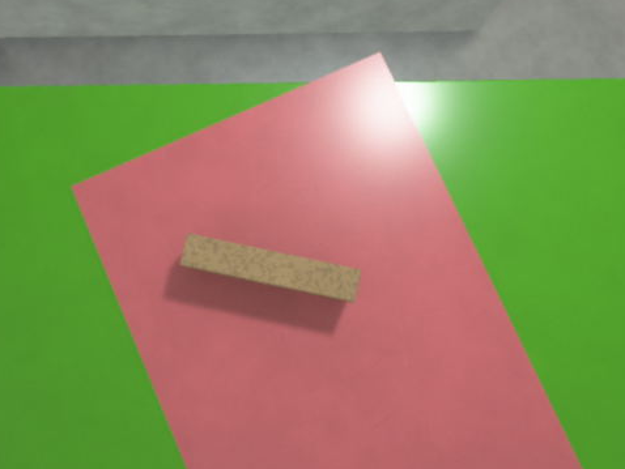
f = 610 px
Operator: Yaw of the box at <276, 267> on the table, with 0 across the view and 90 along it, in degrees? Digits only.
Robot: 12
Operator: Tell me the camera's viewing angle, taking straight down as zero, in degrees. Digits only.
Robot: 7
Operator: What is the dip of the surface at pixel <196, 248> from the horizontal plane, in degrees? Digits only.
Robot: 0
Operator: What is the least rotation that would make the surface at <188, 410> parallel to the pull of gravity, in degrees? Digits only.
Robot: 90
